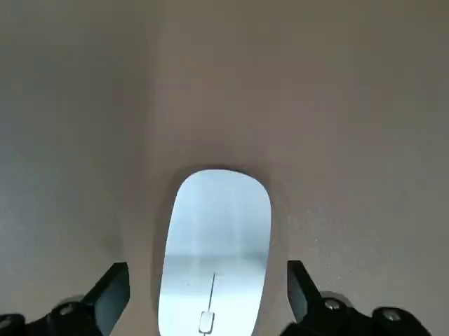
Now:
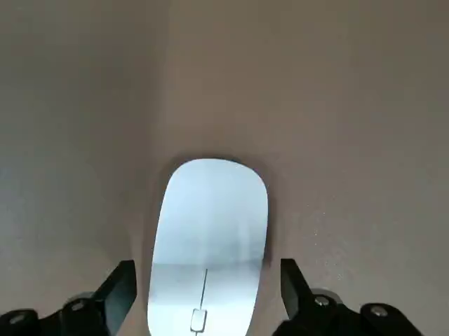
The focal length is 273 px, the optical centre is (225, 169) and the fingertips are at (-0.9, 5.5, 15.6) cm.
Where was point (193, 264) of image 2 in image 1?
[202, 268]
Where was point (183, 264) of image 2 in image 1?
[192, 267]
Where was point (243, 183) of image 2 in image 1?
[248, 193]
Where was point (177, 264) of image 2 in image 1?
[186, 267]
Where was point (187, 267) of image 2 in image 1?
[196, 271]
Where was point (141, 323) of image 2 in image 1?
[151, 322]
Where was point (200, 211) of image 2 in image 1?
[207, 219]
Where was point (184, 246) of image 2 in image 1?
[193, 251]
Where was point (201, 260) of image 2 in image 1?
[209, 265]
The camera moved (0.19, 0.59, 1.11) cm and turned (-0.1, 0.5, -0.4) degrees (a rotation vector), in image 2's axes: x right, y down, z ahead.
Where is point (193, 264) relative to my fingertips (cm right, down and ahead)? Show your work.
Match in image 1: (202, 268)
Lens distortion: small
With the camera's turn undone = (202, 268) rotated by (0.1, -0.5, 0.4) degrees = (199, 267)
Shift in x = 199 - 193 = 6 px, too small to triangulate
Estimated depth ~ 14.6 cm
Right of the camera = (x - centre x) * depth / focal length = (193 - 225) * 14.6 / 273 = -1.7 cm
Down from the camera = (y - centre y) * depth / focal length = (264 - 169) * 14.6 / 273 = 5.1 cm
From the fingertips = (right, down, depth) - fingertips = (-1.7, 5.1, 14.6) - (-0.9, 5.5, 15.6) = (-0.8, -0.4, -1.0) cm
Would closing now pinch that exact spot? yes
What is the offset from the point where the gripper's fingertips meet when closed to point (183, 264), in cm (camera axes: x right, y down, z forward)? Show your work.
Match in image 1: (192, 267)
Lens distortion: small
With the camera's turn undone = (192, 267) rotated by (0.1, -0.5, 0.4) degrees = (189, 266)
Shift in x = 189 - 183 = 6 px, too small to triangulate
Estimated depth ~ 14.5 cm
Right of the camera = (x - centre x) * depth / focal length = (183 - 225) * 14.5 / 273 = -2.2 cm
Down from the camera = (y - centre y) * depth / focal length = (264 - 169) * 14.5 / 273 = 5.0 cm
From the fingertips = (right, down, depth) - fingertips = (-2.2, 5.0, 14.5) - (-0.9, 5.5, 15.6) = (-1.3, -0.5, -1.1) cm
Would closing now pinch that exact spot? yes
